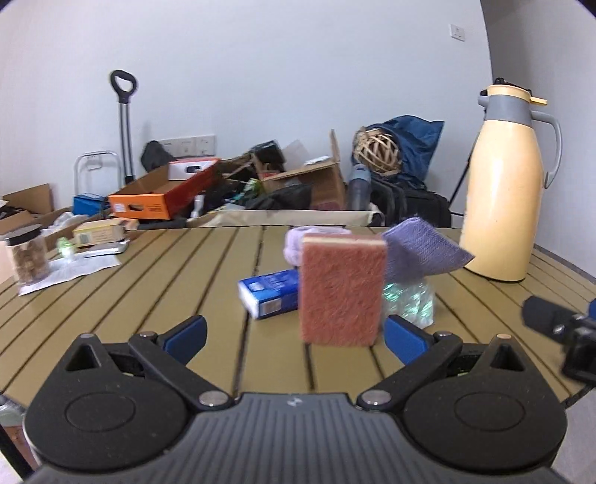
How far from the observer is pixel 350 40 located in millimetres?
949

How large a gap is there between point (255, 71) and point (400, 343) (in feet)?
3.889

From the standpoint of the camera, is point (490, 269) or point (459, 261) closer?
point (459, 261)

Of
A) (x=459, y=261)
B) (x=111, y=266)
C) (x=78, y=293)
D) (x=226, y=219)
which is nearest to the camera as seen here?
(x=459, y=261)

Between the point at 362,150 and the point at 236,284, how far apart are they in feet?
2.761

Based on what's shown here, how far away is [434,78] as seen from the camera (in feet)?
3.336

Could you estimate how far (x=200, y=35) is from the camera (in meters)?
0.894

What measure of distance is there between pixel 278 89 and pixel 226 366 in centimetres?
110.0

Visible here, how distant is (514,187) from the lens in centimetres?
30.8

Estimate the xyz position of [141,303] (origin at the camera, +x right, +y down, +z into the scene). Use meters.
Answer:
(-0.194, 0.070, 0.307)

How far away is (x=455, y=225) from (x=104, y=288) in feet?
3.941

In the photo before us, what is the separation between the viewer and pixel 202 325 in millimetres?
123

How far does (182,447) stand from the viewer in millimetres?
41

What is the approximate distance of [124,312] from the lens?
0.285 m

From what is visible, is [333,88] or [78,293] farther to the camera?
[333,88]

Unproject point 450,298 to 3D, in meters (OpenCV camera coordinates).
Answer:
(0.200, 0.065, 0.318)

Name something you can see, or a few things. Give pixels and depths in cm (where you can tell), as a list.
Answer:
- clear jar (28, 257)
- crumpled clear plastic wrapper (409, 302)
- purple cloth (421, 250): 22.2 cm
- pink sponge (343, 291): 22.6 cm
- slatted bench (149, 297): 32.3 cm
- blue tissue pack (268, 294): 28.6 cm

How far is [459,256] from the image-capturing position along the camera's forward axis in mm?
222
